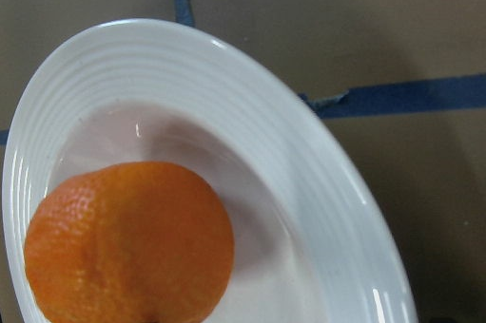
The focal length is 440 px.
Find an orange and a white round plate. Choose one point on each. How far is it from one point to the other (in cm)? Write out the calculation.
Orange: at (129, 245), depth ≈ 13.9 cm
White round plate: at (313, 319), depth ≈ 15.9 cm
Offset in the image plane ≈ 6.8 cm
Depth offset = 15.9 − 13.9 = 2.0 cm
Total distance = √(offset in the image plane² + depth offset²) = √(6.8² + 2.0²) = 7.1 cm
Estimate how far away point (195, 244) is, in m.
0.153
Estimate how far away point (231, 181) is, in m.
0.173
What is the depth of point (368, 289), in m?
0.129
